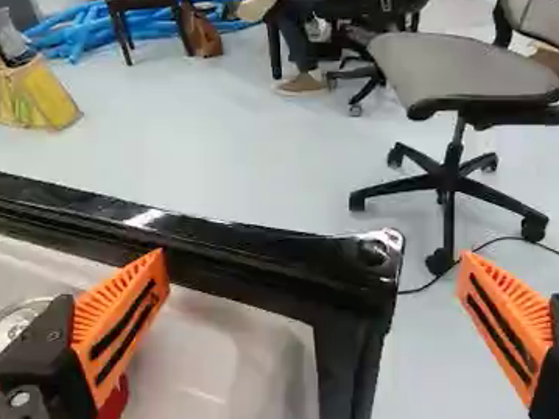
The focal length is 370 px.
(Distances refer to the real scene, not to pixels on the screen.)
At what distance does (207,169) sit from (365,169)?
26.93 inches

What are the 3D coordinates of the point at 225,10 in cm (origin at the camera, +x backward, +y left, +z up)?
(-327.0, 48.8, 179.3)

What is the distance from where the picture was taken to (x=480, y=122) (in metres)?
0.852

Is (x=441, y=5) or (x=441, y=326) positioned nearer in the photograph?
(x=441, y=326)

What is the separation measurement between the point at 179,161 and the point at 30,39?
7.107ft

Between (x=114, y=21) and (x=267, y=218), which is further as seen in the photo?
(x=114, y=21)

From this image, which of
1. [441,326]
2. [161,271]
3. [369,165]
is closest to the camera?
[161,271]

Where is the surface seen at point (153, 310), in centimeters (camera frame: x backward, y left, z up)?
(-17.9, 5.7, -4.6)

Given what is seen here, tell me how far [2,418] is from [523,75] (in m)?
1.138

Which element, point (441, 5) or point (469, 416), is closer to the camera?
point (469, 416)

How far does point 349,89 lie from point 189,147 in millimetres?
1001

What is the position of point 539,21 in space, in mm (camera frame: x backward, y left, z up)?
(-948, -735, 532)

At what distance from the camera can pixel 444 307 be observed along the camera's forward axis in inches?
40.61

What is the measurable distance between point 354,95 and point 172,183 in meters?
1.022

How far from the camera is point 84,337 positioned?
0.131 meters

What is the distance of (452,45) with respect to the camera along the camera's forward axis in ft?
3.489

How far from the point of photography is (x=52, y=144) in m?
1.942

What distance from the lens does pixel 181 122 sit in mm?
1995

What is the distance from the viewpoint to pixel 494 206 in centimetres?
131.1

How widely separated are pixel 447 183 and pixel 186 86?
1773 millimetres

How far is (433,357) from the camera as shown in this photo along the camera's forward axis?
930 millimetres

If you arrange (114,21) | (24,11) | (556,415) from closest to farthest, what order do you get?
(556,415) → (114,21) → (24,11)

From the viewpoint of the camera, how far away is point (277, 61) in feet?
7.392
